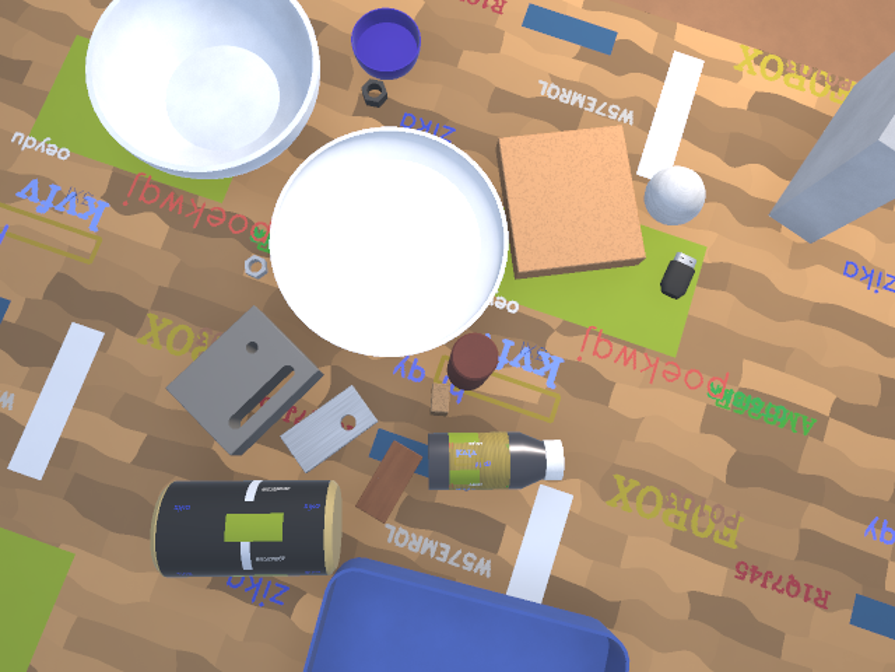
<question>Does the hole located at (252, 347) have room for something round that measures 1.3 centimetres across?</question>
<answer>no</answer>
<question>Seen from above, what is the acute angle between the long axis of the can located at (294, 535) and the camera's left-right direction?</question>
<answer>~0 deg</answer>
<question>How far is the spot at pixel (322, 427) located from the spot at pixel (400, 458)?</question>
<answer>~6.6 centimetres</answer>
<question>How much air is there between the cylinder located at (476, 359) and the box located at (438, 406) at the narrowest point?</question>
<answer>~0.6 centimetres</answer>
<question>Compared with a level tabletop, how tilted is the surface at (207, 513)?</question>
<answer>~23 deg</answer>
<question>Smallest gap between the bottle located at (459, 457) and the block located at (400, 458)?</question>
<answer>~0.4 centimetres</answer>
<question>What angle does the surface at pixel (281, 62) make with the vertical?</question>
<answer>~57 deg</answer>
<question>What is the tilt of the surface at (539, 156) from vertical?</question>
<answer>~90 deg</answer>
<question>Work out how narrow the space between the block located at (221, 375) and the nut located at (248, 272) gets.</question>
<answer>~2.8 centimetres</answer>
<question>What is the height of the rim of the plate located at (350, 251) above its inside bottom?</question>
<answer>~1.6 centimetres</answer>
